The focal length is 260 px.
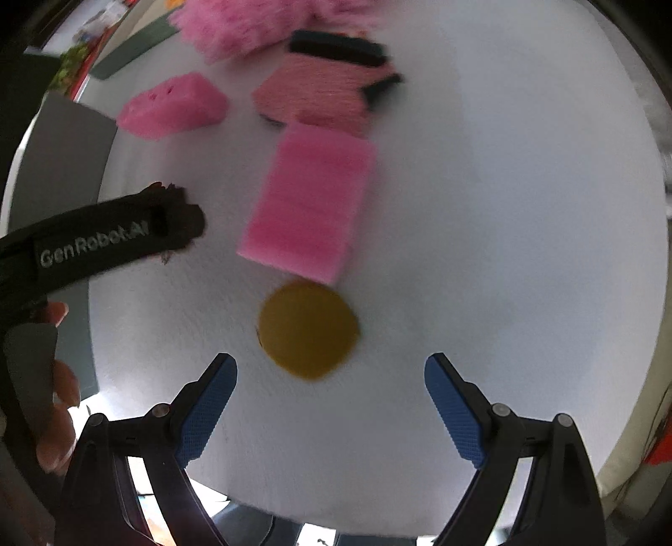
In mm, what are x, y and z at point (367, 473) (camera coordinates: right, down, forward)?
(28, 142, 160)

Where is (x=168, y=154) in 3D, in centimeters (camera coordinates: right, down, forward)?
(-13.3, -10.9, 16.0)

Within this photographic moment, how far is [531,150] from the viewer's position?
12.5 cm

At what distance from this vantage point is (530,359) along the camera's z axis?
0.140 meters

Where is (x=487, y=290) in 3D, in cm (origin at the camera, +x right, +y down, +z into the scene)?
(9.8, 0.1, 14.1)

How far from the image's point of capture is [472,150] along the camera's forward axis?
133mm

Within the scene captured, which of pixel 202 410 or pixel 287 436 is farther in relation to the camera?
pixel 287 436

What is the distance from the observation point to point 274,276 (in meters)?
0.157

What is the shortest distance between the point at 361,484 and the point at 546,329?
18.3cm

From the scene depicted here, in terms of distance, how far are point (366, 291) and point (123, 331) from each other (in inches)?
8.35

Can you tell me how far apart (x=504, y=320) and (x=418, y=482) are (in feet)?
0.465

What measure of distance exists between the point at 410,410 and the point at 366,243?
112mm

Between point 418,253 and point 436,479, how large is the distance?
0.579ft

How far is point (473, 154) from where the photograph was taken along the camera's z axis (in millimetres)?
133

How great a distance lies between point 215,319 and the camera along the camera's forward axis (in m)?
0.163

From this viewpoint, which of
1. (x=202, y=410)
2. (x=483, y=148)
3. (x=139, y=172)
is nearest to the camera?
(x=202, y=410)

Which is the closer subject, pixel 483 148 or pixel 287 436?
pixel 483 148

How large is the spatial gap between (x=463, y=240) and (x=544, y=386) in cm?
13.5

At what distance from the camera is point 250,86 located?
0.149 meters

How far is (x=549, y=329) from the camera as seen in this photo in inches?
5.35

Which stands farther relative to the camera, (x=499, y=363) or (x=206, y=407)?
(x=499, y=363)

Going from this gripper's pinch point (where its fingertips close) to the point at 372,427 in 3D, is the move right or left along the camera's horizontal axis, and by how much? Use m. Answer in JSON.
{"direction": "right", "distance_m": 0.027}

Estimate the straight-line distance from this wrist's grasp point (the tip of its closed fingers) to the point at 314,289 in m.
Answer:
0.042

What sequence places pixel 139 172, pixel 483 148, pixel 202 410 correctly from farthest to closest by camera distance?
pixel 139 172 → pixel 483 148 → pixel 202 410

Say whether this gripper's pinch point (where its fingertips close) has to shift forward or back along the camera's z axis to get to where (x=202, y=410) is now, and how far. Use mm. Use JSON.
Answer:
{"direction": "back", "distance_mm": 54}

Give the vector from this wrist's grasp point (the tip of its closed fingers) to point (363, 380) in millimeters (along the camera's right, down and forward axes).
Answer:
(19, 21, 26)

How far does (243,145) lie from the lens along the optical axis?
153 millimetres
